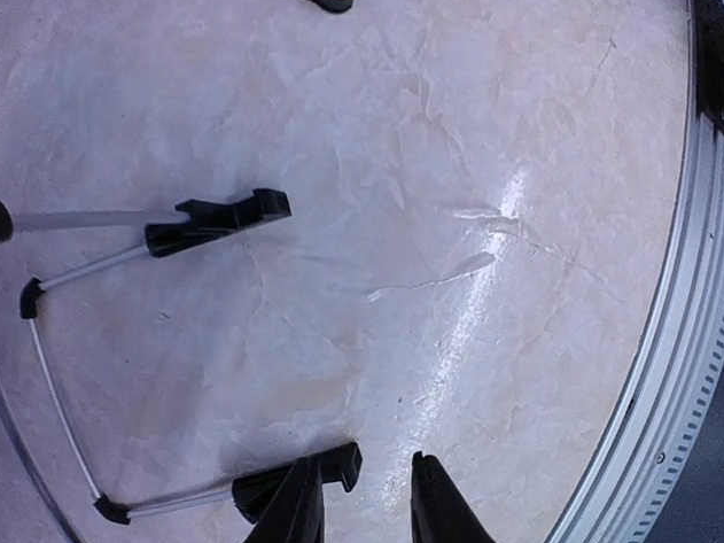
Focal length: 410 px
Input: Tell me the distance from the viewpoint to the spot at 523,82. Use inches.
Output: Approx. 9.0 inches
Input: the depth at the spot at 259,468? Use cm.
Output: Approx. 20.9 centimetres
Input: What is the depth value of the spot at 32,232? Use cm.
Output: Approx. 18.7 centimetres
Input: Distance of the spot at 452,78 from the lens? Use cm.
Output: Approx. 22.1 centimetres
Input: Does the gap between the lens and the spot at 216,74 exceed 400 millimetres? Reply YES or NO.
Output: NO
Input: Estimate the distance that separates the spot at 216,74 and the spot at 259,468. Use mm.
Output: Approx. 227 millimetres
